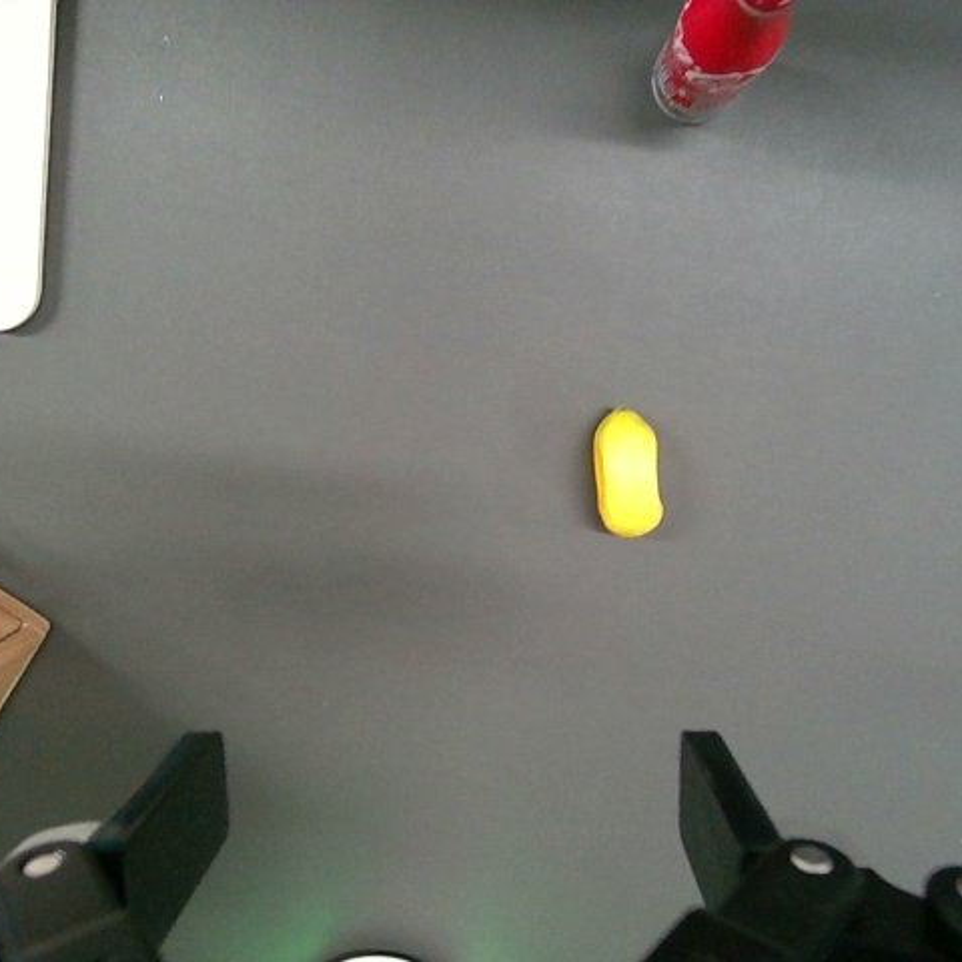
Of the two, the coke bottle at x=720, y=53 and the lemon at x=628, y=473, which is closest to the camera? Answer: The coke bottle.
Hey, how wide's the lemon at x=628, y=473? Roughly is fine. Answer: 0.04 m.
What length does the lemon at x=628, y=473 have? Roughly is fine. Answer: 0.09 m.
Estimate how far the lemon at x=628, y=473 lies from the coke bottle at x=720, y=53 in the physical scene. Roughly is fine. Answer: 0.24 m.
